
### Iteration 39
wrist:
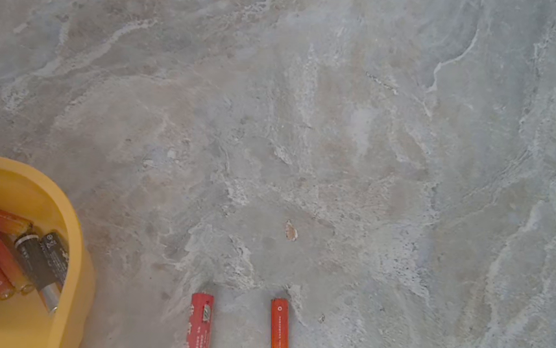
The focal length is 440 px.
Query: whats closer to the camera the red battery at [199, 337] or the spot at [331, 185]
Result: The red battery at [199, 337]
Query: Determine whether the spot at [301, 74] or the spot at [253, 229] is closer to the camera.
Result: The spot at [253, 229]
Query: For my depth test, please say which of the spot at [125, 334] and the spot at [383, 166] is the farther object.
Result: The spot at [383, 166]

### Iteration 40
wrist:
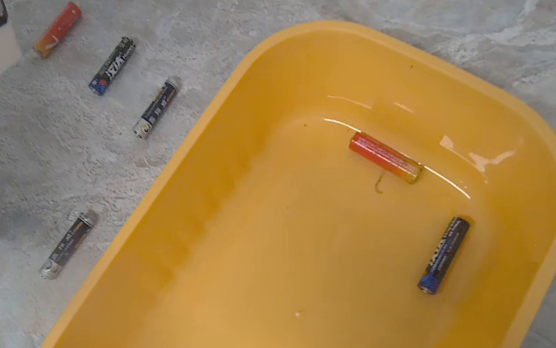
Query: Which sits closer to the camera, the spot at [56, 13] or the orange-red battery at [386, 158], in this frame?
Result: The orange-red battery at [386, 158]
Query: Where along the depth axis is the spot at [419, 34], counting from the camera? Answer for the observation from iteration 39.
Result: 35.8 cm
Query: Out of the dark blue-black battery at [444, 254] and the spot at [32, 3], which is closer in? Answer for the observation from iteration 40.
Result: The dark blue-black battery at [444, 254]
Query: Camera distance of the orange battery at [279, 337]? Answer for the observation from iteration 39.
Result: 24.8 cm
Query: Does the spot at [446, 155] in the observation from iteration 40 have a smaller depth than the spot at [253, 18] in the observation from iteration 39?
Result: Yes
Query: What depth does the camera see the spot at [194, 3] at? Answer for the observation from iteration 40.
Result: 34.6 cm
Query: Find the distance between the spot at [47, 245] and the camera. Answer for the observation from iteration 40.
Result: 27.9 cm
